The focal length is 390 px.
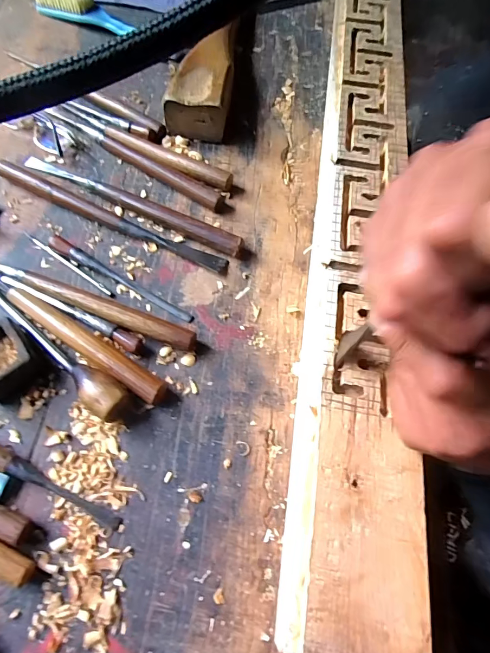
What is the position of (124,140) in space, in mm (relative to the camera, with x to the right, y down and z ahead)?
(-129, -200, 397)

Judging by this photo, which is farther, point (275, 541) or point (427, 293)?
point (275, 541)

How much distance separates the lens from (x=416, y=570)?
0.801 feet

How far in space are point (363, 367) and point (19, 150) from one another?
16.31 inches

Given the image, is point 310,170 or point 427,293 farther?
point 310,170

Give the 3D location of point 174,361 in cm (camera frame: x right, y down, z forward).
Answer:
(-5.8, 2.8, 31.8)

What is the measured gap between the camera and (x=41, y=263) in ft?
1.140

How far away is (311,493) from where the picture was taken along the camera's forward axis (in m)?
0.259

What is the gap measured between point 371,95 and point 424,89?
118.2 cm

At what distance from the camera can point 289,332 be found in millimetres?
332

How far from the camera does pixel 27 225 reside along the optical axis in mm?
364

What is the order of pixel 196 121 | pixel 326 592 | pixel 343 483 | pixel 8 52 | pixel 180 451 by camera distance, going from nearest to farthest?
pixel 326 592
pixel 343 483
pixel 180 451
pixel 196 121
pixel 8 52

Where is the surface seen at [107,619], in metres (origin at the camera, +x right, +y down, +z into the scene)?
(-0.086, 0.182, 0.251)

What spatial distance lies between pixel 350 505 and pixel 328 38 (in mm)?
564

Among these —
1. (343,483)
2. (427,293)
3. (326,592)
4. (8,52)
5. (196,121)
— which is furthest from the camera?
(8,52)

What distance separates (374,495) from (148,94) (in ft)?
1.565

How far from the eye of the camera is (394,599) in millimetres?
238

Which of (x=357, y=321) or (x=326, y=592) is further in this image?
(x=357, y=321)

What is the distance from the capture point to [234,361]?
320mm

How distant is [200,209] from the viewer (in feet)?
1.243

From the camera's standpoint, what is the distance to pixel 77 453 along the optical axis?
0.287 meters

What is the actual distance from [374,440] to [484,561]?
0.102m

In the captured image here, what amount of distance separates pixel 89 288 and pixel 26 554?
0.201 metres
